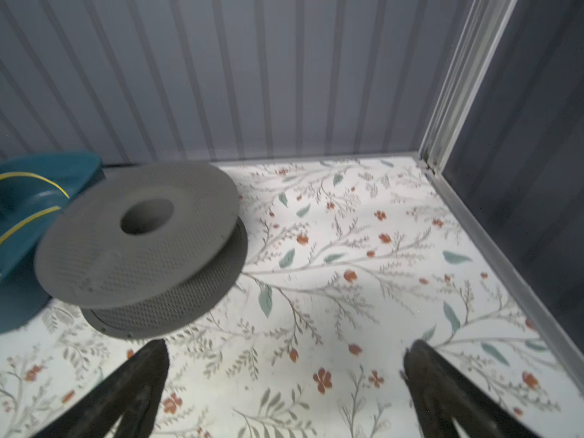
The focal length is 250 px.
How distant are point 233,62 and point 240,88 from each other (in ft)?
0.120

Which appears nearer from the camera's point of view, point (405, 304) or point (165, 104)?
point (405, 304)

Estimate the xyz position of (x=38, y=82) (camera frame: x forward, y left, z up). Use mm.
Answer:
(373, 399, 202)

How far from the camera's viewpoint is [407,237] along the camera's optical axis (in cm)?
32.1

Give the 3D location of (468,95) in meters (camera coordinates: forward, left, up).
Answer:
(0.392, -0.281, 0.184)

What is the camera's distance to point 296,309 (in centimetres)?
25.9

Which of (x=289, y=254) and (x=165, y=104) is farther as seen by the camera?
(x=165, y=104)

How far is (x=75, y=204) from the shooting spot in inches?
11.02

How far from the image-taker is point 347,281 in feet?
0.918

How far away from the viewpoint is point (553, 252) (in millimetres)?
289

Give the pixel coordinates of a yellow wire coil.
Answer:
(18, 174)

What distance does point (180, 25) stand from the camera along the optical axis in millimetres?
336

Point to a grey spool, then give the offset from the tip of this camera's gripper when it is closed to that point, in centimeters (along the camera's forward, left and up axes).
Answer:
(139, 243), offset (14.5, 14.7, 2.6)

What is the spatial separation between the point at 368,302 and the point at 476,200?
277mm

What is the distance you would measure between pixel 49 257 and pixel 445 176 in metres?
0.587

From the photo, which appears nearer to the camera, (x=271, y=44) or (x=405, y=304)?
(x=405, y=304)

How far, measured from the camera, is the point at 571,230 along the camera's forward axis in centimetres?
26.9

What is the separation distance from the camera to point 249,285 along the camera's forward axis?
281mm

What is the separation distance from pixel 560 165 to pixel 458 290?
17.2cm
